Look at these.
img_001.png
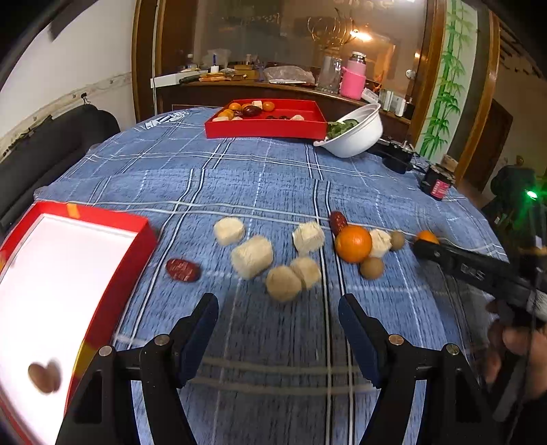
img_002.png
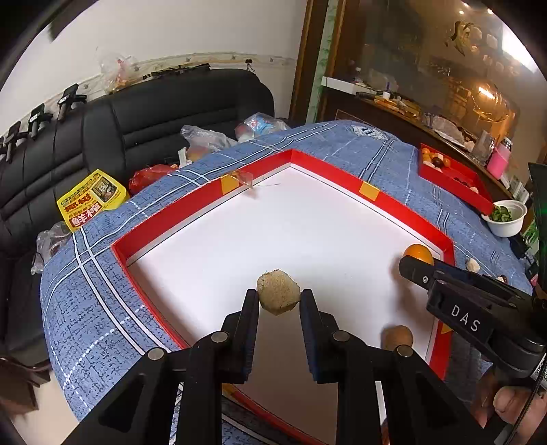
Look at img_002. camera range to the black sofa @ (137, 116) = 66.6 cm.
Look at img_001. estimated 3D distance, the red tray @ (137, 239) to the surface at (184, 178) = 12.4 cm.
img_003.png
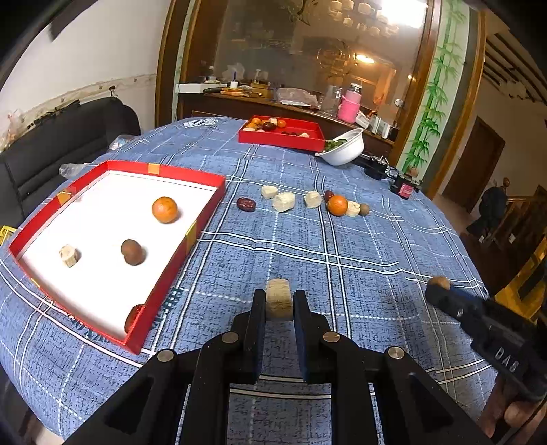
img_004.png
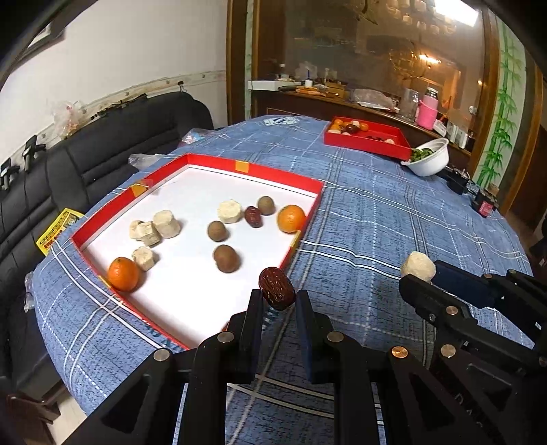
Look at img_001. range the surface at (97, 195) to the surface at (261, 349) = 29.2 cm.
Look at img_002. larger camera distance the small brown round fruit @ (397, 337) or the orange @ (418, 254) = The orange.
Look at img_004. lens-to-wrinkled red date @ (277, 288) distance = 12.1 cm.
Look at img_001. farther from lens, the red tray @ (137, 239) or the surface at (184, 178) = The surface at (184, 178).
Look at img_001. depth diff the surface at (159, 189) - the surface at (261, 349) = 10.7 cm.
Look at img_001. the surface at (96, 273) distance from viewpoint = 13.8 cm.
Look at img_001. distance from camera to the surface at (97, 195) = 21.3 cm.
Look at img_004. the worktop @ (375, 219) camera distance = 27.8 cm.
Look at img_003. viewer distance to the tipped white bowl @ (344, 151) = 44.6 cm.
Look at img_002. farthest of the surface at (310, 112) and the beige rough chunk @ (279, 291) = The surface at (310, 112).
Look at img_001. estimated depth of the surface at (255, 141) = 35.6 cm.
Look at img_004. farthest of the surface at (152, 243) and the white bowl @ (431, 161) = The white bowl @ (431, 161).
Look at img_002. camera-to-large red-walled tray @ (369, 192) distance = 25.0 cm.
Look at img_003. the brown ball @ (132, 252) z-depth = 17.3 cm.
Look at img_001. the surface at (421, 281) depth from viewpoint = 17.7 cm.
